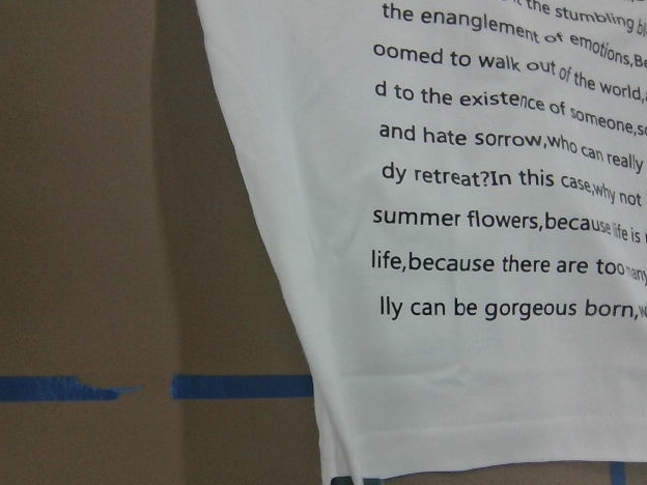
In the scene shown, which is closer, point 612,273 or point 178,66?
point 178,66

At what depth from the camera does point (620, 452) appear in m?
0.25

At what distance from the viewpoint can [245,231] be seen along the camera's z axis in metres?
0.22

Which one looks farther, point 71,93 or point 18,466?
point 71,93

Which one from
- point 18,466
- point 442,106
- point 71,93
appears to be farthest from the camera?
point 442,106

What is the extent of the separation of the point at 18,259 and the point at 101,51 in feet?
0.32

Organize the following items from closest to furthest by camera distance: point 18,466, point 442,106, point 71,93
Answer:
point 18,466 → point 71,93 → point 442,106

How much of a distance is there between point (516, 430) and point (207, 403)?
0.15 m

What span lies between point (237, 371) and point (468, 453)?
115mm

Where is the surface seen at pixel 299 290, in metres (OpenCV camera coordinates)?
(-0.010, 0.020, 0.196)

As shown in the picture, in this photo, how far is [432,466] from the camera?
222 mm

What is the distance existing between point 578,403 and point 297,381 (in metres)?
0.14

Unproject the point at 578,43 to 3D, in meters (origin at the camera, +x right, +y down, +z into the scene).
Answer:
(0.141, -0.111, 0.268)

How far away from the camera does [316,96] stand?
23.0 cm

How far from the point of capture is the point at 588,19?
271 mm

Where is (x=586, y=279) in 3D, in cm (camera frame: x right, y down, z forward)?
(13.3, 1.9, 24.4)

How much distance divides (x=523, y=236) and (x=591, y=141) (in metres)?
0.07

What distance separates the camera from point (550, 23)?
0.867ft

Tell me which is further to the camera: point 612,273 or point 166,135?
point 612,273

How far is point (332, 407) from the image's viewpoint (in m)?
0.18

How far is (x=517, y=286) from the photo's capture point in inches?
9.28

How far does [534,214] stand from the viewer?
0.24 m

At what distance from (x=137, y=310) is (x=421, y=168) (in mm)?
144
